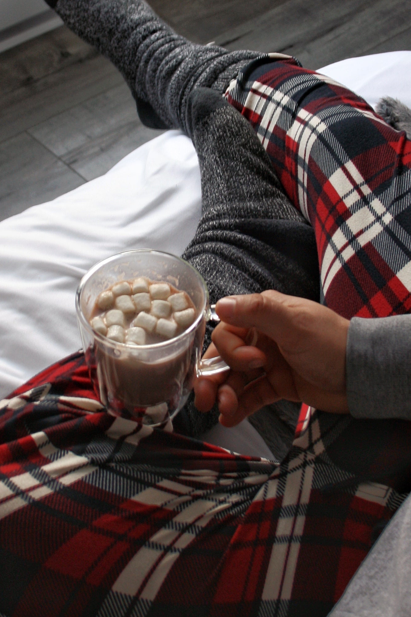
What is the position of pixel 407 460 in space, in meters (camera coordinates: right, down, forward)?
(0.15, 0.11, 0.74)

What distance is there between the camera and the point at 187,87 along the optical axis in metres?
1.21

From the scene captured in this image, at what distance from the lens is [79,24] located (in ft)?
4.54

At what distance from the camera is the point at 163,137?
1.25m

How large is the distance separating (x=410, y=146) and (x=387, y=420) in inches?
12.7

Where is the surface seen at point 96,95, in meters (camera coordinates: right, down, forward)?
(-0.20, -0.39, 1.70)

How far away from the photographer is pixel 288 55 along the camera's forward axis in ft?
4.51

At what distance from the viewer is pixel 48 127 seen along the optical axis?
165 cm

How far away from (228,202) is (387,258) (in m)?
0.22

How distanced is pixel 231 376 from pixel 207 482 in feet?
0.34

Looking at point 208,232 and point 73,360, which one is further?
point 208,232

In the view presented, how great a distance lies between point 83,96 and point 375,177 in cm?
91

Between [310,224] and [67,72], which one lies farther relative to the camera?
[67,72]

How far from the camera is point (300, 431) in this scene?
2.46 feet

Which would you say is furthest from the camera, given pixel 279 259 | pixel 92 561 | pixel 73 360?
pixel 279 259

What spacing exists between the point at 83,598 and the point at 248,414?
0.22 meters

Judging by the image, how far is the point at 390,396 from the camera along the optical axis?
0.73m

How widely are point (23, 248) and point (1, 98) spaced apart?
753mm

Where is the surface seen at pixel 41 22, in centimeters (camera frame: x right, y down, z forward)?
(-32, -56, 180)

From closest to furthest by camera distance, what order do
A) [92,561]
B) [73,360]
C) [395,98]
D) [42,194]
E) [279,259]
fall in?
[92,561]
[73,360]
[279,259]
[395,98]
[42,194]

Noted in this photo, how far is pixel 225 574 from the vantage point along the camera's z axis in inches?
27.5

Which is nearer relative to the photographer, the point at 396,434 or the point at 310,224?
the point at 396,434

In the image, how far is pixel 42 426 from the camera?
77 cm
